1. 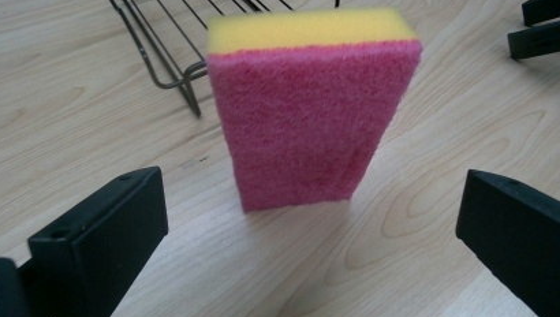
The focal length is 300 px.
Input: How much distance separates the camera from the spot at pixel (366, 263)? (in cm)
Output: 16 centimeters or so.
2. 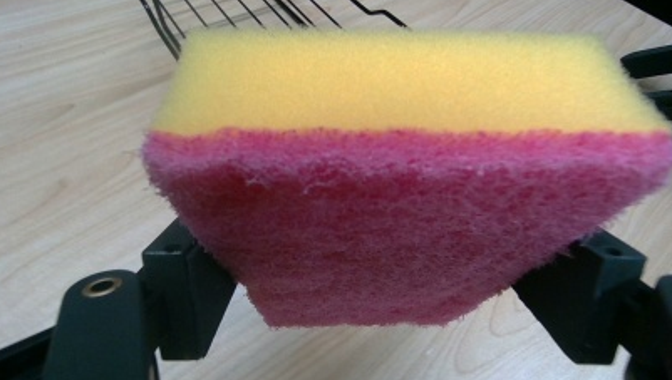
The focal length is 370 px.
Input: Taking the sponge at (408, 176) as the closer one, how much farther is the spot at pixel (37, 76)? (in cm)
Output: The gap is 23 centimeters.
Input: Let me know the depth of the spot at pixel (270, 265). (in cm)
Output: Its depth is about 6 centimeters.
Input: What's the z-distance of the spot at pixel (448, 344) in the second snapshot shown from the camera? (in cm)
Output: I'd say 20 centimeters.
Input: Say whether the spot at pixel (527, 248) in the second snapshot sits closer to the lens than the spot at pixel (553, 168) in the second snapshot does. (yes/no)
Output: no
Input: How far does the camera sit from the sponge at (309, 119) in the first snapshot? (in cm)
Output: Roughly 11 centimeters from the viewpoint.
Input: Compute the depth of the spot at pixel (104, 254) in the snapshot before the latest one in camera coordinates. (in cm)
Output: It's roughly 6 centimeters from the lens.
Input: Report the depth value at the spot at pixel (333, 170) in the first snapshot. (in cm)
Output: 15 centimeters, roughly.
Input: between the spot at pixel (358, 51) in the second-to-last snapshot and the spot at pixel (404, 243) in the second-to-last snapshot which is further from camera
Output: The spot at pixel (404, 243) in the second-to-last snapshot is further.
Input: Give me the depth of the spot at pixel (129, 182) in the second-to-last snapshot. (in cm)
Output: About 8 centimeters from the camera.
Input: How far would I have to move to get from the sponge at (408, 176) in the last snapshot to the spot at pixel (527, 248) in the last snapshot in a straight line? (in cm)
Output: About 3 centimeters, straight-line.
